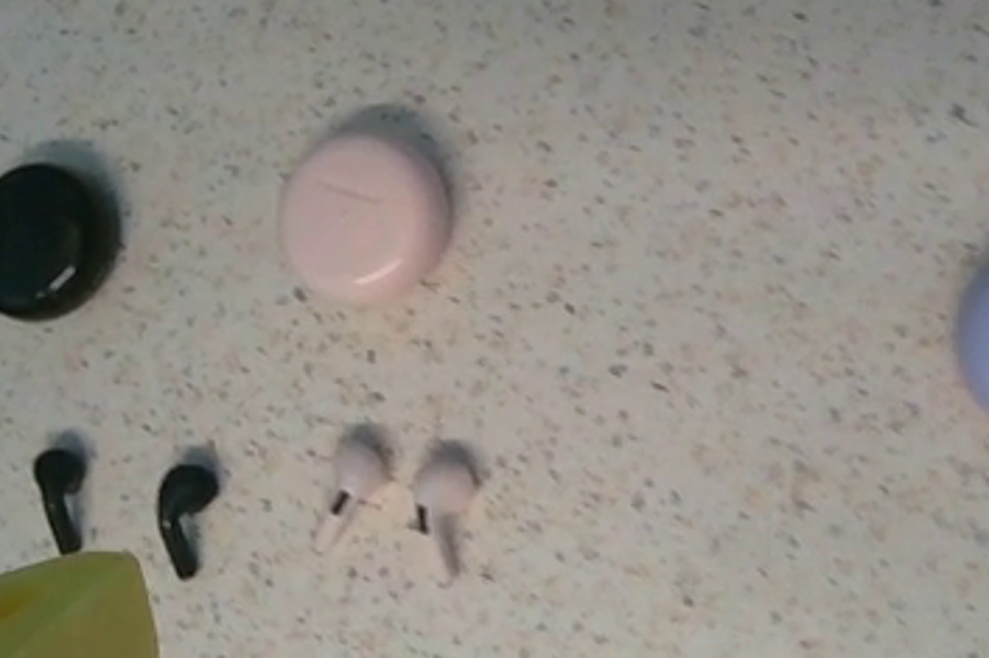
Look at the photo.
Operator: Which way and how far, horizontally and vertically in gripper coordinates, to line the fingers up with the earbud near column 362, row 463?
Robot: 0.055m to the left, then 0.124m down.
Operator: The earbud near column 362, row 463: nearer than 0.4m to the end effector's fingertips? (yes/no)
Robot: Yes.
